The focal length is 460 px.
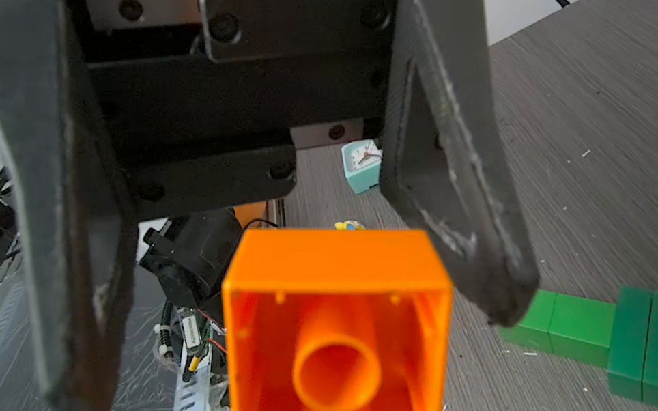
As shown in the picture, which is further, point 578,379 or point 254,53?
point 578,379

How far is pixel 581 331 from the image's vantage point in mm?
317

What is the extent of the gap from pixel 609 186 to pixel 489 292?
403 mm

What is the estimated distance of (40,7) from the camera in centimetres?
9.4

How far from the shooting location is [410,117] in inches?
4.74

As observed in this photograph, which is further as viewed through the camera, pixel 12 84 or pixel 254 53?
pixel 254 53

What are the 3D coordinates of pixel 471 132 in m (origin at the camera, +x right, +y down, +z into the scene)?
(0.029, -0.014, 0.092)

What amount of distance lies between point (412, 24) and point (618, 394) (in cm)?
31.4

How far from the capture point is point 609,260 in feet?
1.217

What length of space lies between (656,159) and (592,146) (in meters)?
0.056

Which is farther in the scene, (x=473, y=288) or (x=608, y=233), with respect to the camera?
(x=608, y=233)

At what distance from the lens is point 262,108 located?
0.135 metres

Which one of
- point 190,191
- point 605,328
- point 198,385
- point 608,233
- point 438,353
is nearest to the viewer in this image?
point 438,353

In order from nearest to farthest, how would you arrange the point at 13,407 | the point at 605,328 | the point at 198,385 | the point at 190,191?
the point at 190,191 < the point at 605,328 < the point at 198,385 < the point at 13,407

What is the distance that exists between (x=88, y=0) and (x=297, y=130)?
6.4 cm

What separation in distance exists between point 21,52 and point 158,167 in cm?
4.7

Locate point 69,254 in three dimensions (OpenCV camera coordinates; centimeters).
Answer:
(-4.1, 0.7, 7.5)

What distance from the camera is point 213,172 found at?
138 millimetres

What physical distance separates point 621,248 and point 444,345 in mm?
381

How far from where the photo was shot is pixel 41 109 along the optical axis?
3.33 inches

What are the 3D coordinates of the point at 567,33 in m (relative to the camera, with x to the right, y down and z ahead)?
(0.312, -0.209, 0.581)

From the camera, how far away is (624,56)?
0.508 meters

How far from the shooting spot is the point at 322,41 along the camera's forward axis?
0.391 feet
